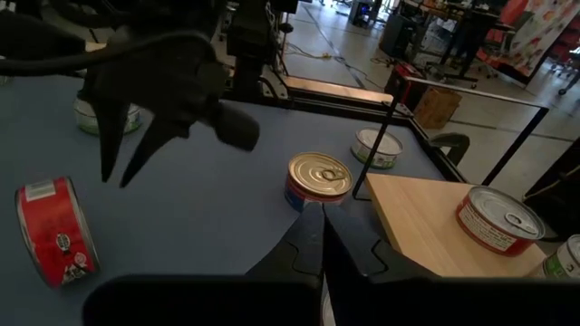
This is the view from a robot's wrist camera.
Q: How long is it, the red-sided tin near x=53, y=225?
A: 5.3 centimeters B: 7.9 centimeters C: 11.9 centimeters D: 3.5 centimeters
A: B
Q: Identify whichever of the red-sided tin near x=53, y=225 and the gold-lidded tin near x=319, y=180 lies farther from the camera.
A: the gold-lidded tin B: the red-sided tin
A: A
